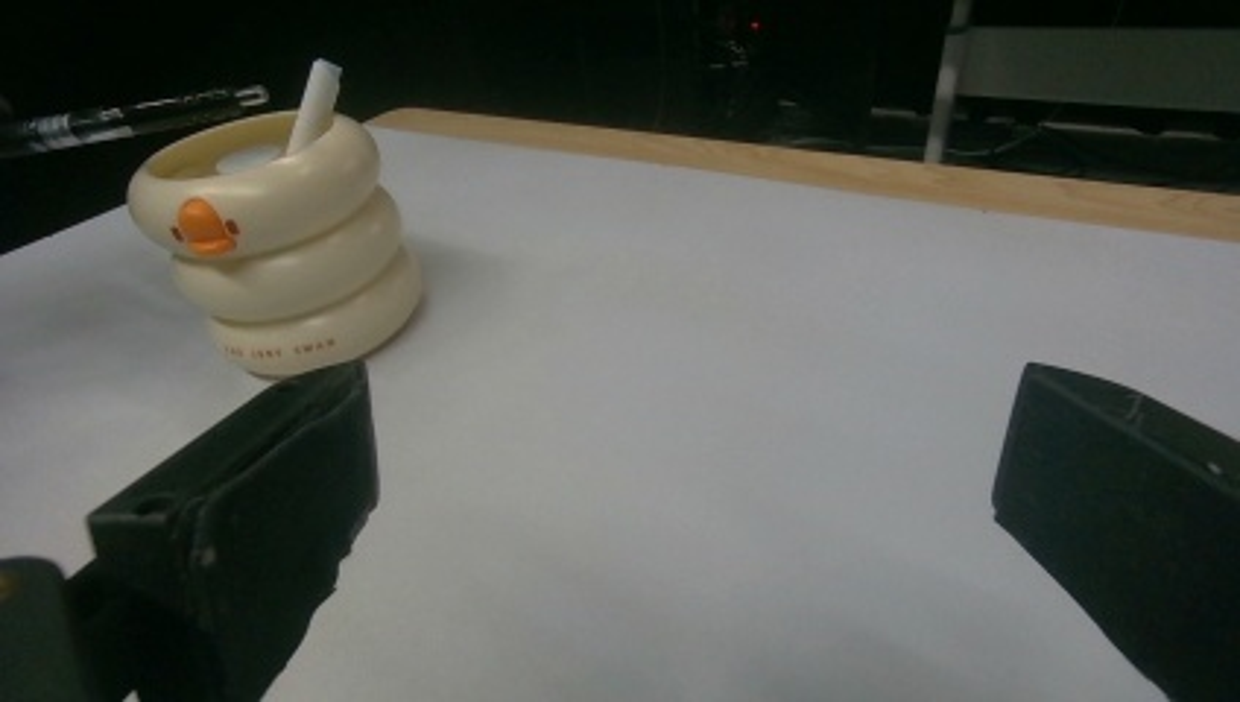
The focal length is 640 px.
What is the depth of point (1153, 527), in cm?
6.7
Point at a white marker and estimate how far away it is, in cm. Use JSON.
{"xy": [317, 112], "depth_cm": 28.3}
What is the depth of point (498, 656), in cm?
18.6
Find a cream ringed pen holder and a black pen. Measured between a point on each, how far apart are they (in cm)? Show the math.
Cream ringed pen holder: at (282, 238), depth ≈ 25.3 cm
Black pen: at (80, 127), depth ≈ 24.2 cm
Offset across the image ≈ 8.3 cm
Depth offset = 25.3 − 24.2 = 1.1 cm
Distance = √(offset across the image² + depth offset²) = √(8.3² + 1.1²) = 8.4 cm
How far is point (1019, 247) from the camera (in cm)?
31.4
